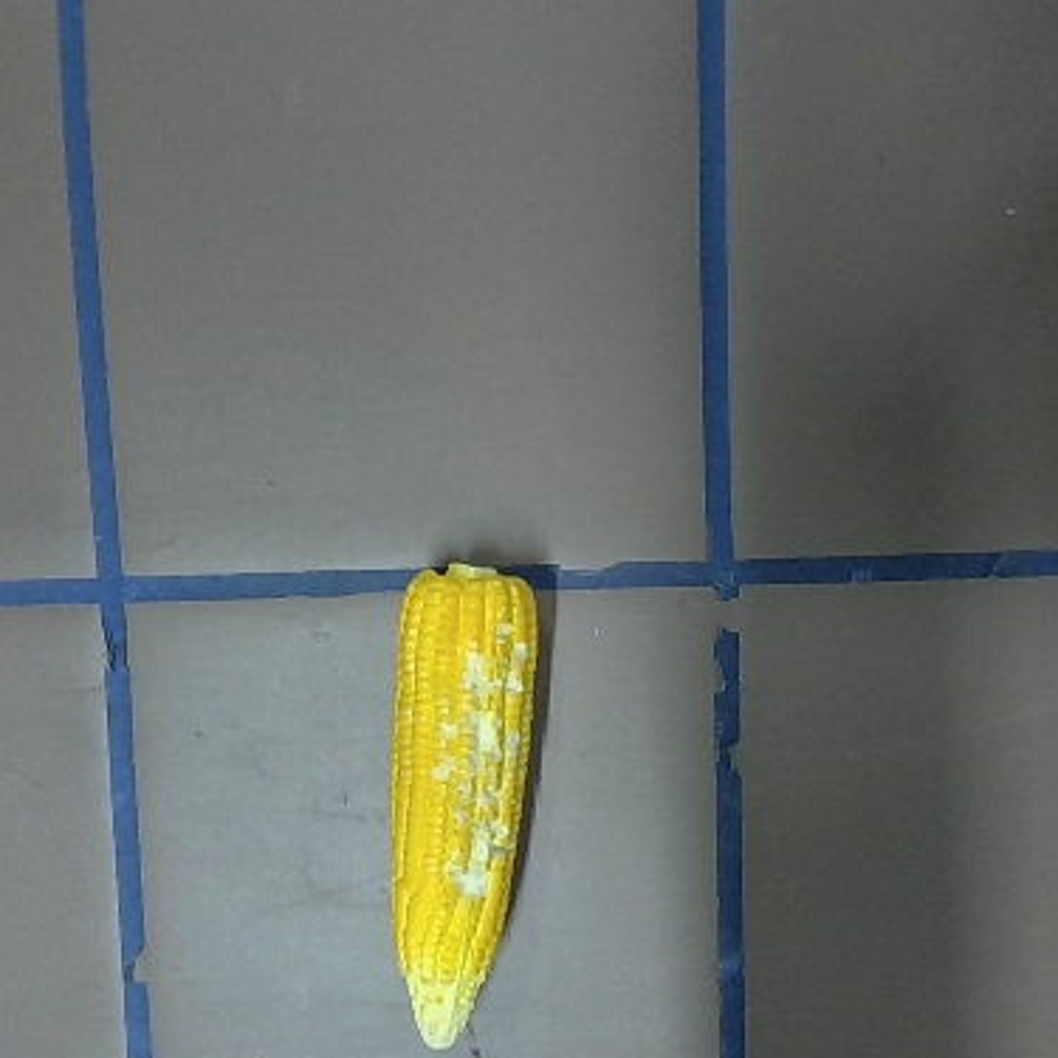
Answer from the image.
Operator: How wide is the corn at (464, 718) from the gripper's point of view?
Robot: around 4.6 centimeters
